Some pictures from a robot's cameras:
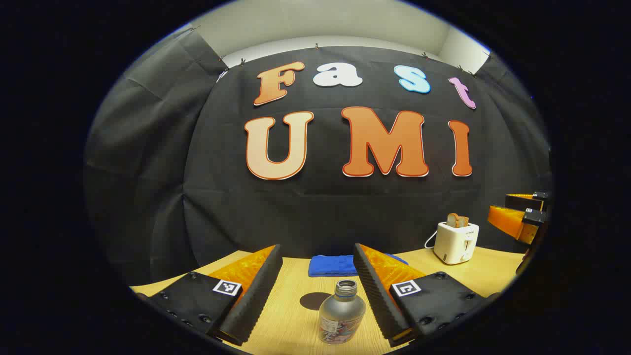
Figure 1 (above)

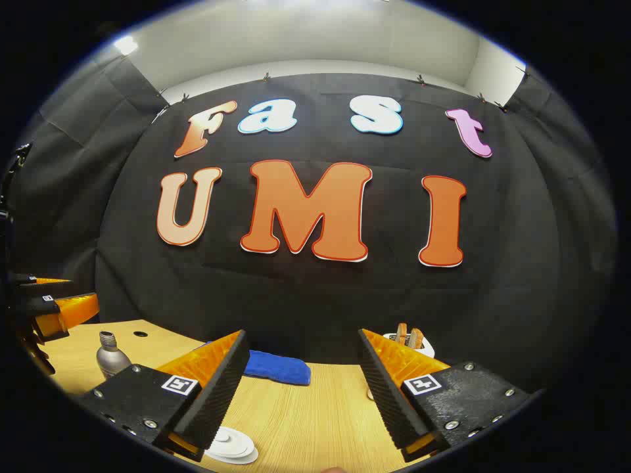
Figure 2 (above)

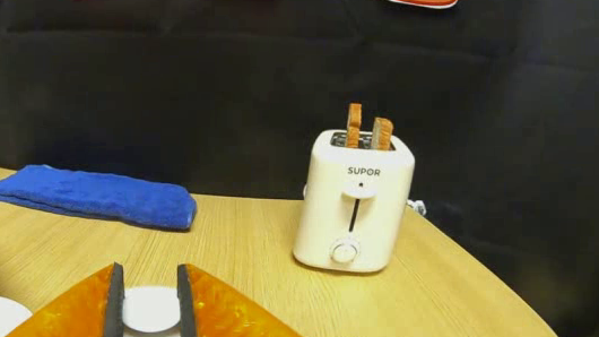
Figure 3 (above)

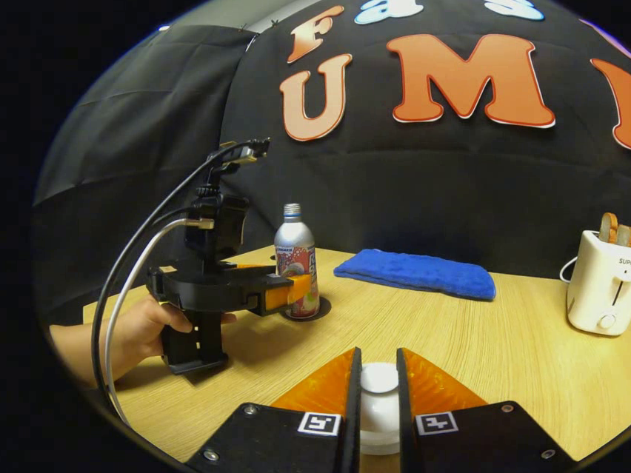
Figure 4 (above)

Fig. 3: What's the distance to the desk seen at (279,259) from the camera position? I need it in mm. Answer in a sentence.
The distance between the camera and the desk seen at (279,259) comes out to 442 millimeters.

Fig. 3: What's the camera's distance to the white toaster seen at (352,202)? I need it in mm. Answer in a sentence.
In camera coordinates, the white toaster seen at (352,202) has a depth of 371 millimeters.

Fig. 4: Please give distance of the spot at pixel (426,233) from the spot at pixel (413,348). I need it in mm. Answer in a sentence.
The distance of the spot at pixel (426,233) from the spot at pixel (413,348) is about 347 millimeters.

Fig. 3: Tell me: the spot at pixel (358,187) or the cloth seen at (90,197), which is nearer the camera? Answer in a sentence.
Of the spot at pixel (358,187) and the cloth seen at (90,197), the shallower in depth is the spot at pixel (358,187).

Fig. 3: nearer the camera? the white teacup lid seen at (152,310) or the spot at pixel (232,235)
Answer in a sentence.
Between the white teacup lid seen at (152,310) and the spot at pixel (232,235), the one that comes first in depth is the white teacup lid seen at (152,310).

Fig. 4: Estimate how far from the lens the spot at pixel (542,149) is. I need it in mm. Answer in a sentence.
The spot at pixel (542,149) sits 265 millimeters from the camera.

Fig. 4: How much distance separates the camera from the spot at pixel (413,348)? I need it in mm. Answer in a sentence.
From where the picture was taken, the spot at pixel (413,348) is about 256 millimeters away.

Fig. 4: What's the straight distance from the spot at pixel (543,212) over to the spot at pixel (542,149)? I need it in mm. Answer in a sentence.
The estimated distance from the spot at pixel (542,149) to the spot at pixel (543,212) is 150 millimeters.

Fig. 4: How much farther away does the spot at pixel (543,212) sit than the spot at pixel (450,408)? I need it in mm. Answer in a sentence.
The front-to-back separation from the spot at pixel (450,408) back to the spot at pixel (543,212) is 243 millimeters.

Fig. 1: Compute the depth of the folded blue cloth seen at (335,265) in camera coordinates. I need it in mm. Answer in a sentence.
The range from the camera to the folded blue cloth seen at (335,265) is 462 millimeters.

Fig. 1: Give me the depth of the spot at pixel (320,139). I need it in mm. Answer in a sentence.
The spot at pixel (320,139) lies at roughly 573 millimeters from the camera.

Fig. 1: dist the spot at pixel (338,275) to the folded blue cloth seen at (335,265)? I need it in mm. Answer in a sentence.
The folded blue cloth seen at (335,265) lies at a distance from the spot at pixel (338,275) of about 52 millimeters.

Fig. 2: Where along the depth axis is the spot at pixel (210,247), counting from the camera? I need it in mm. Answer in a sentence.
Judging by eye, the spot at pixel (210,247) is 582 millimeters from the camera.

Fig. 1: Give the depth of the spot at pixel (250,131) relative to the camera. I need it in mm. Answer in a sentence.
The spot at pixel (250,131) lies at roughly 593 millimeters from the camera.

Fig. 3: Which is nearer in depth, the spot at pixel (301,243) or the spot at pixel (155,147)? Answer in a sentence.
The nearer to the camera, of the spot at pixel (301,243) and the spot at pixel (155,147), is the spot at pixel (301,243).

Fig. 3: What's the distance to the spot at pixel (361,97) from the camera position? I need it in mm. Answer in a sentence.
The distance between the lens and the spot at pixel (361,97) is 549 millimeters.

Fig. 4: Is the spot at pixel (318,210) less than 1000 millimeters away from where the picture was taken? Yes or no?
Yes.

